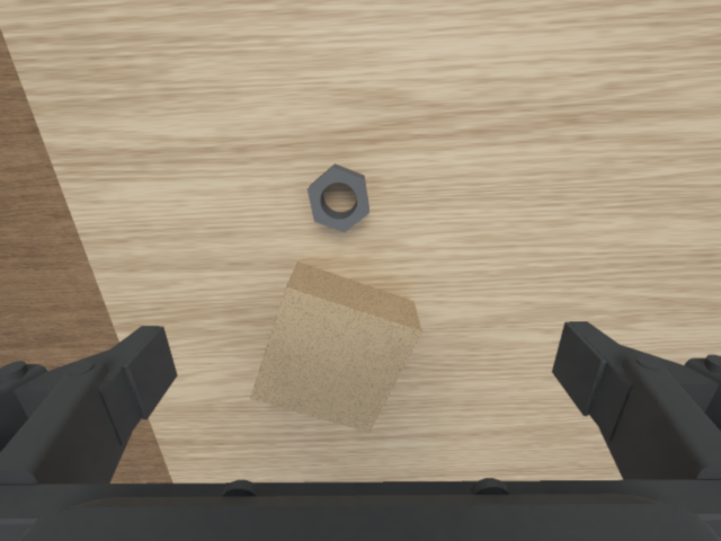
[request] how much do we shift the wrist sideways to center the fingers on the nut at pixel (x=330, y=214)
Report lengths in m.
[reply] 0.022 to the left
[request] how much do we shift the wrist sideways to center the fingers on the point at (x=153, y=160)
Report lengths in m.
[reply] 0.145 to the left
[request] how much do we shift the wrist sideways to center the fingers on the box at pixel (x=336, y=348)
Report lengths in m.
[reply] 0.018 to the left
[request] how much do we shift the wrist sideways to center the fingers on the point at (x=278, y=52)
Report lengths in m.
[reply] 0.052 to the left
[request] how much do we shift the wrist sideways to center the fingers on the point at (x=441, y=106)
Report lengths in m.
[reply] 0.051 to the right
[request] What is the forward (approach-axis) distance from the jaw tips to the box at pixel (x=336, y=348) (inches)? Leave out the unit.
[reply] 5.0
